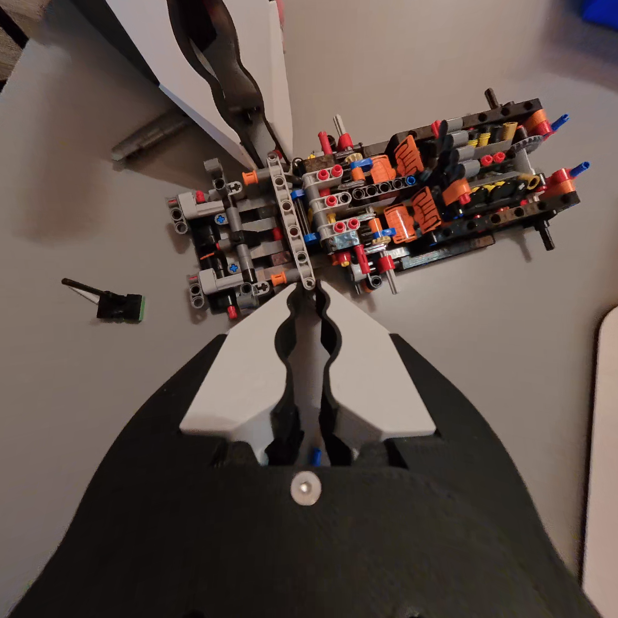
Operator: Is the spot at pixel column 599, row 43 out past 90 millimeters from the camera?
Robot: yes
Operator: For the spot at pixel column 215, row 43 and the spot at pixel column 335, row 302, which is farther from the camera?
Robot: the spot at pixel column 215, row 43
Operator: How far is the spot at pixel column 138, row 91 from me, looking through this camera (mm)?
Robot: 186 millimeters
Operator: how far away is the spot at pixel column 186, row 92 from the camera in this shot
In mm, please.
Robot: 132 millimeters
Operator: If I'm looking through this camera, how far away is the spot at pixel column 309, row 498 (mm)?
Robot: 52 millimeters
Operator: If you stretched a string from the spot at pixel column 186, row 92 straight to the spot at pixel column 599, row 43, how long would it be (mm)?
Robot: 319 millimeters
